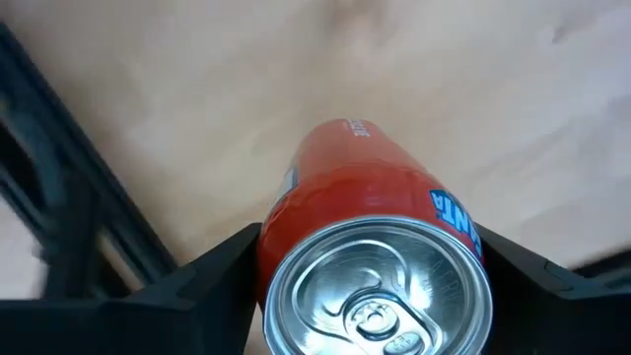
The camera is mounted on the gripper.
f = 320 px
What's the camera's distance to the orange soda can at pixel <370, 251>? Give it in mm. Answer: 72 millimeters.
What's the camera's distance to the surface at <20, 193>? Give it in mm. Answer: 225 millimeters.
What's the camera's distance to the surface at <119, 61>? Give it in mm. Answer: 212 millimeters.
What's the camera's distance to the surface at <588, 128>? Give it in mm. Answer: 191 millimeters.
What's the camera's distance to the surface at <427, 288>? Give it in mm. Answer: 74 millimeters.
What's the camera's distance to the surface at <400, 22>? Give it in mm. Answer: 185 millimeters.
